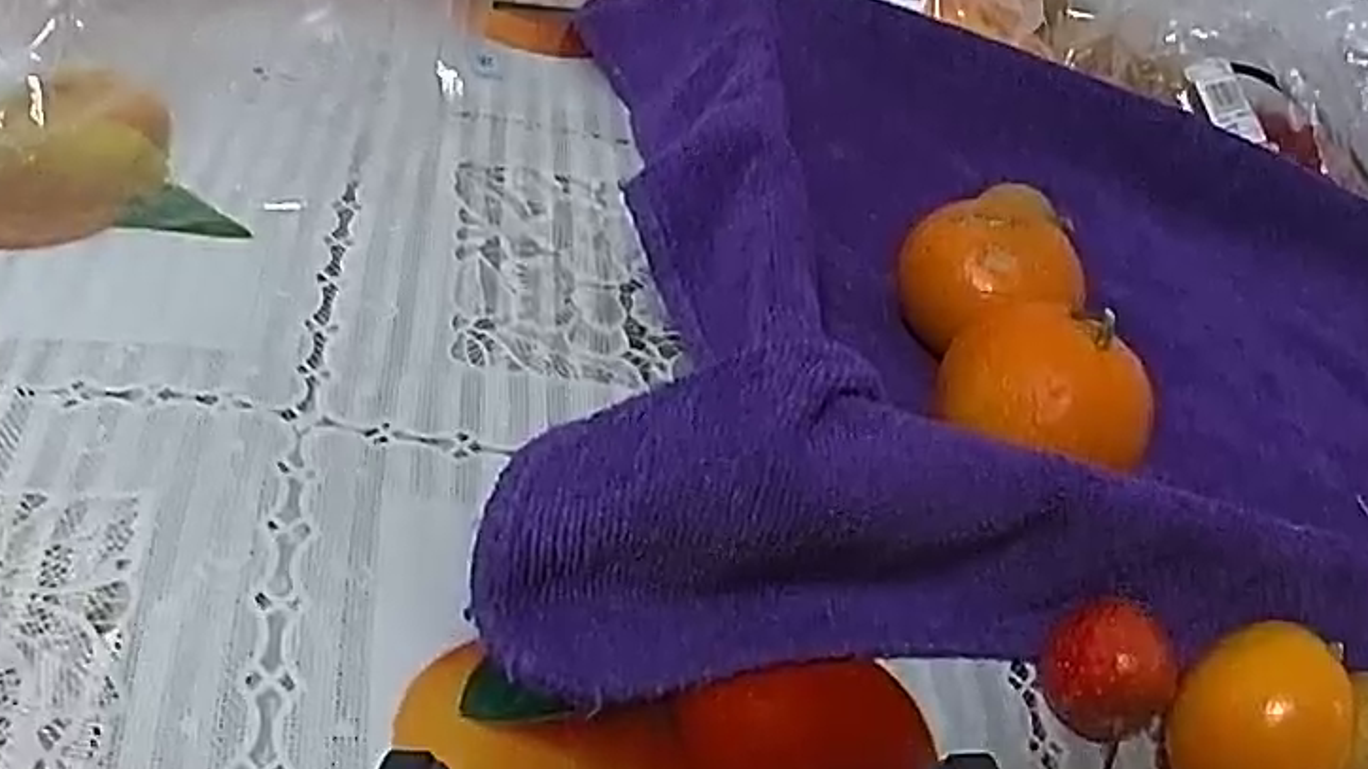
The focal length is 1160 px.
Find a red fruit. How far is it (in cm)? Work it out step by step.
Position in the image: (1102, 669)
Edges: (1059, 719), (1157, 621)
Size in pixels = sqrt((1157 - 1059)^2 + (719 - 621)^2) = 139 px
Physical size ≈ 2.3 cm
Distance from the camera = focal length * physical size / size in pixels = 1160 * 2.3 / 139 = 19.2 cm
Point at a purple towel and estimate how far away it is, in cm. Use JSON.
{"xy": [766, 507], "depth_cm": 16.1}
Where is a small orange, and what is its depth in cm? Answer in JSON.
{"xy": [1259, 728], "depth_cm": 16.5}
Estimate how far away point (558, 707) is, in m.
0.158
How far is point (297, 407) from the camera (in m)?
0.185
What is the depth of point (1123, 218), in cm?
34.1
